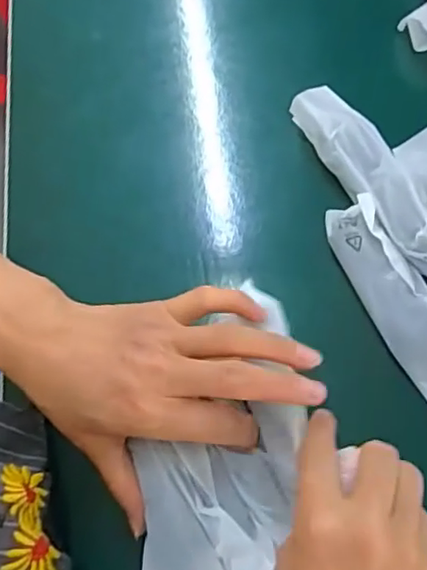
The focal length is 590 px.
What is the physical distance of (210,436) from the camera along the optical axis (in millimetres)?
309

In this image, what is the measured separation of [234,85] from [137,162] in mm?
97

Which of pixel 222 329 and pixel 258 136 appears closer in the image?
pixel 222 329

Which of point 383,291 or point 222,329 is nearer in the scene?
point 222,329

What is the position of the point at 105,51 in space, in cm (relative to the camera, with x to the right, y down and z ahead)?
(-8.6, -19.0, 47.7)

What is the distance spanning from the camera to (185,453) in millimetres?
329

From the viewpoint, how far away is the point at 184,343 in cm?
31.4

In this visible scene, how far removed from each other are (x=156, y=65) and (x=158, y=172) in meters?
0.09

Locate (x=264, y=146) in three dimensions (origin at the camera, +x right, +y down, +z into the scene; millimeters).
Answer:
(40, -105, 436)

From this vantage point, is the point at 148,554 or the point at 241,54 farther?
the point at 241,54

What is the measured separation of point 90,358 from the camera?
313mm

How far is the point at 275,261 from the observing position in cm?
41.4

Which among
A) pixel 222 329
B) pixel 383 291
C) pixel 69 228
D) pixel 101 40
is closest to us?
pixel 222 329

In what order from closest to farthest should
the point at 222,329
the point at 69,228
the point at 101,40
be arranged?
1. the point at 222,329
2. the point at 69,228
3. the point at 101,40

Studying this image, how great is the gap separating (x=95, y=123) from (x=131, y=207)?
82mm

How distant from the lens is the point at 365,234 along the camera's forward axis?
1.217 feet

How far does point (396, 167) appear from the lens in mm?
382

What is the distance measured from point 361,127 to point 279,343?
0.565 ft

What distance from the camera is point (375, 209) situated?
37.2 centimetres

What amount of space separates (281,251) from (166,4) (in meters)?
0.24

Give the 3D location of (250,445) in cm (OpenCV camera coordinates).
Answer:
(2.1, 8.6, 32.9)

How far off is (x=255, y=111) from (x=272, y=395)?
0.781ft

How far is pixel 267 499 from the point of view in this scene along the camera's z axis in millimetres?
321
